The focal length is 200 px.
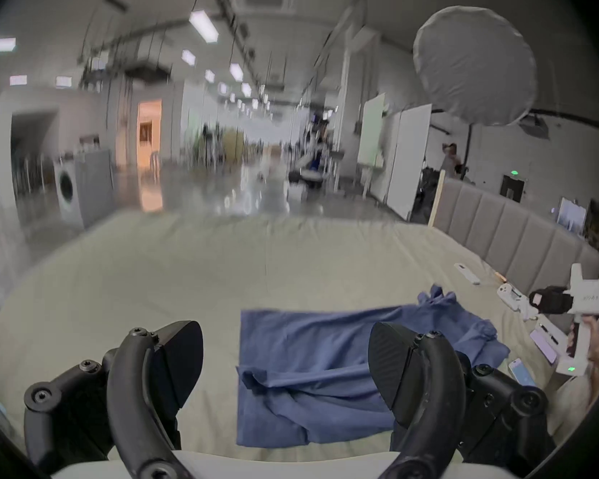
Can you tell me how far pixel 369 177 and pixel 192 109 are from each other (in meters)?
6.19

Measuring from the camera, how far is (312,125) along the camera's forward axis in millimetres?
3644

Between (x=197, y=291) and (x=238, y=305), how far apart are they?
11.8 centimetres

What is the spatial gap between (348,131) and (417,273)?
18.830 feet

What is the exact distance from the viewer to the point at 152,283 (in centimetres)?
45.6

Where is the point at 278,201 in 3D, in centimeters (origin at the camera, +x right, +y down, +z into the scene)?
(-31.8, -57.2, 306.8)

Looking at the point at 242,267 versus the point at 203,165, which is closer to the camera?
the point at 242,267

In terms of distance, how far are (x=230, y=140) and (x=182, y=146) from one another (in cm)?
165.7

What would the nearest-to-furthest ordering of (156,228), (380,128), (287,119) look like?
1. (156,228)
2. (380,128)
3. (287,119)

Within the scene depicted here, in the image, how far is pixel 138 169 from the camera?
4807 millimetres

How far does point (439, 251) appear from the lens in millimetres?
878

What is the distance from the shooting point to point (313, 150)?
3.78 m

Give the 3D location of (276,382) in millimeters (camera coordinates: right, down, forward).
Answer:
(-34, 238, 287)

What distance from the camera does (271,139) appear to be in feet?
21.52

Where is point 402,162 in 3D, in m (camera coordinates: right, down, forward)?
(1.701, -1.235, 2.951)

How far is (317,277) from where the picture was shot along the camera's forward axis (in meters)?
0.61

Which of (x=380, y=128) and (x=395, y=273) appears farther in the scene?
(x=380, y=128)

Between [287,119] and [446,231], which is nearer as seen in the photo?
[446,231]

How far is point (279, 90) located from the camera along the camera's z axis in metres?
5.91

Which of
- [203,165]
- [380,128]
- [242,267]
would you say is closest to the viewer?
[242,267]

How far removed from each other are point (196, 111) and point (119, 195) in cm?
469.9

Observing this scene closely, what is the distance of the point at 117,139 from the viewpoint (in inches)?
172.13

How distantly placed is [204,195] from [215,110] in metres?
4.74
